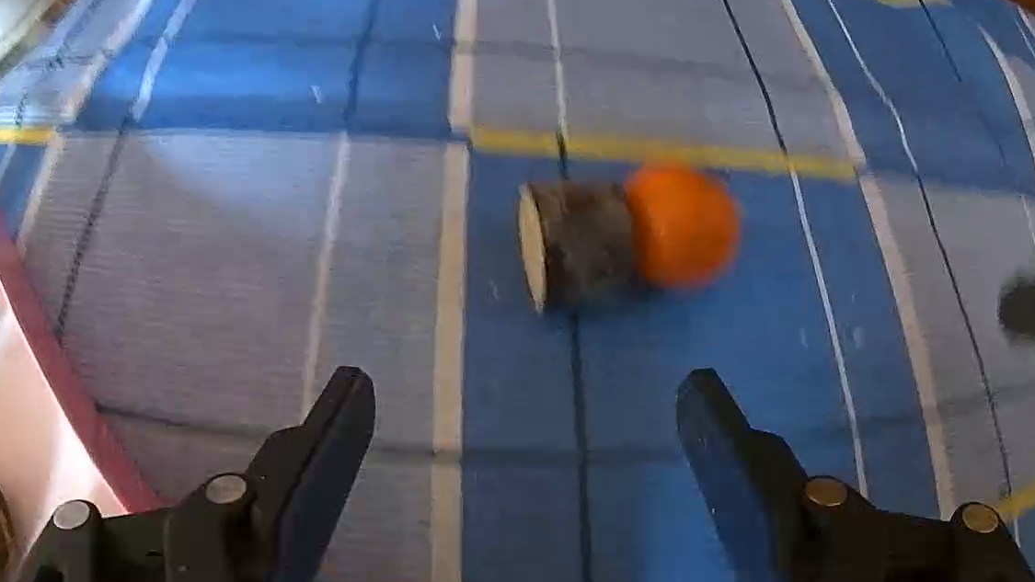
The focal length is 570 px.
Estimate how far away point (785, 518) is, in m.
0.068
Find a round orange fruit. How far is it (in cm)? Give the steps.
Position in the image: (684, 213)
Edge pixels: (675, 164), (695, 285)
Span in pixels = sqrt((695 - 675)^2 + (285 - 164)^2) = 123 px
True span ≈ 3.6 cm
Distance from the camera = focal length * true span / span in pixels = 570 * 3.6 / 123 = 16.7 cm
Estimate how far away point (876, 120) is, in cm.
23.3
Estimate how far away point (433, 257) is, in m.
0.173
